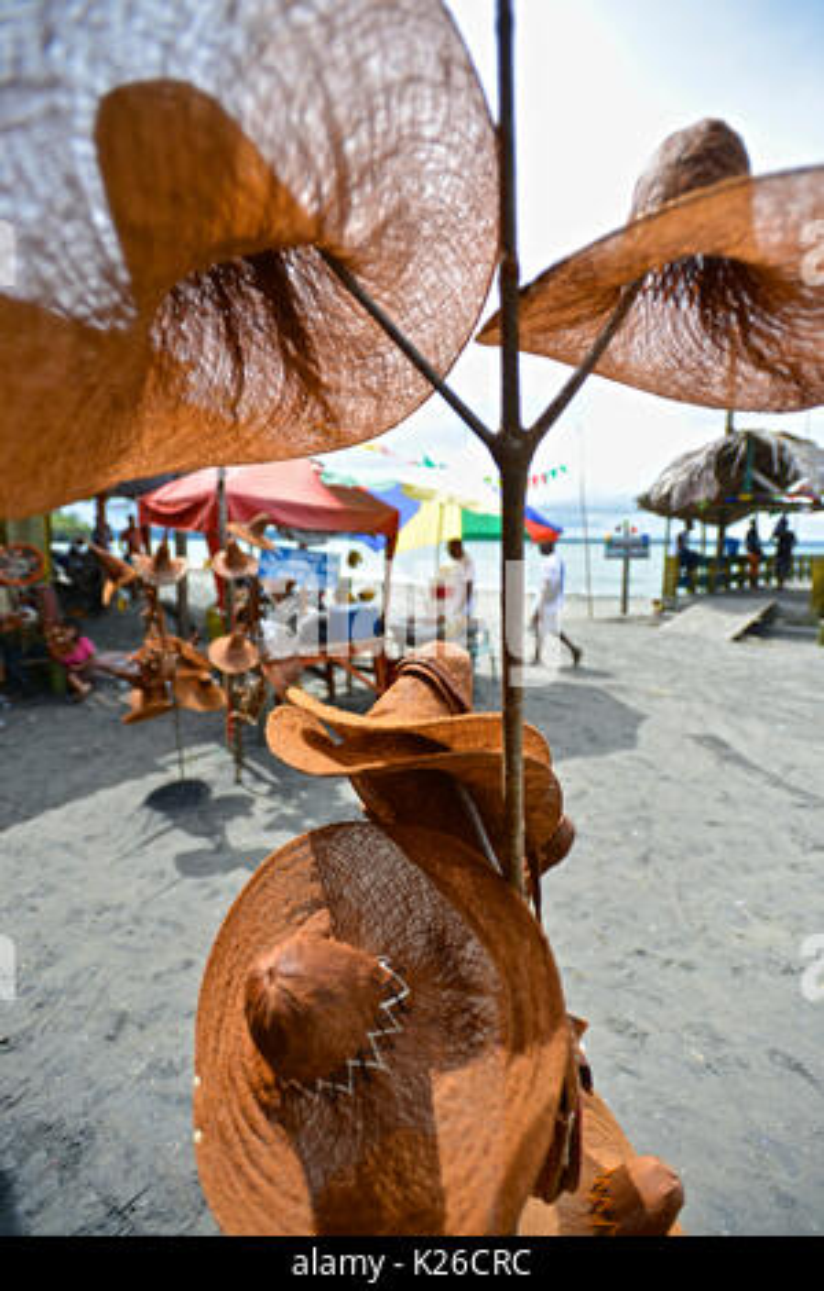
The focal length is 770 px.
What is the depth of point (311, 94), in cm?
67.5
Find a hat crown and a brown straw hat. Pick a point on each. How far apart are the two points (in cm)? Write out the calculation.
Hat crown: pixel (311, 1006), depth ≈ 83.2 cm
Brown straw hat: pixel (377, 1045), depth ≈ 90.2 cm
Offset in the image plane ≈ 10.3 cm
Depth offset = 90.2 - 83.2 = 7.0 cm
Distance = √(offset in the image plane² + depth offset²) = √(10.3² + 7.0²) = 12.5 cm
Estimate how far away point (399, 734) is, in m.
1.036
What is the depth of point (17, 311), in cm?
65.5
